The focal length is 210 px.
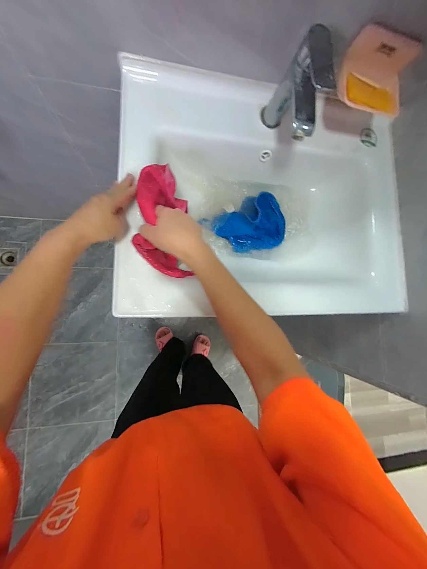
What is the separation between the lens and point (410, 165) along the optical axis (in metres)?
0.453

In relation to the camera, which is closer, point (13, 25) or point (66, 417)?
point (13, 25)

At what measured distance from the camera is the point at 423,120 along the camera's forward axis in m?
0.427

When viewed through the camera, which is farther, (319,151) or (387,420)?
(387,420)

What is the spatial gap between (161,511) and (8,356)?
201mm

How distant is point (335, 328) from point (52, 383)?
129.8cm

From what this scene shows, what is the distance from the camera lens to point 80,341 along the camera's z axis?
3.507 ft

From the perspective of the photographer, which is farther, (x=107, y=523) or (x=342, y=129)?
(x=342, y=129)

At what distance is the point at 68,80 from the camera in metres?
0.415

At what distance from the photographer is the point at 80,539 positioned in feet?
0.479

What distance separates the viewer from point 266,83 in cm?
41.2

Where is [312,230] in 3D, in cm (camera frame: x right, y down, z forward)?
(25.7, -14.1, 54.2)

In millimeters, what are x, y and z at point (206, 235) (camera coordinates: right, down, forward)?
(-17, -117, 496)

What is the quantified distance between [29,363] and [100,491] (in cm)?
14.4

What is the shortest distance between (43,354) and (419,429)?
2.224m

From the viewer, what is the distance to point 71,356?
106.0 centimetres

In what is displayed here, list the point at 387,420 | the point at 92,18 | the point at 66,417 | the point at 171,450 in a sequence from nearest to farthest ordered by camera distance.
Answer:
the point at 171,450 → the point at 92,18 → the point at 66,417 → the point at 387,420

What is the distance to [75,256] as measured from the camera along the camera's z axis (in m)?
0.266

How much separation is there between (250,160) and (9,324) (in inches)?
21.18

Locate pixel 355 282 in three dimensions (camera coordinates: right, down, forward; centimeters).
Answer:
(33.2, -0.4, 48.6)

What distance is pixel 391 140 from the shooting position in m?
0.475

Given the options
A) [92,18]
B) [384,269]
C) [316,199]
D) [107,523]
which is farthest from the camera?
[316,199]

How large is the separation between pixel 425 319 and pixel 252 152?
513mm
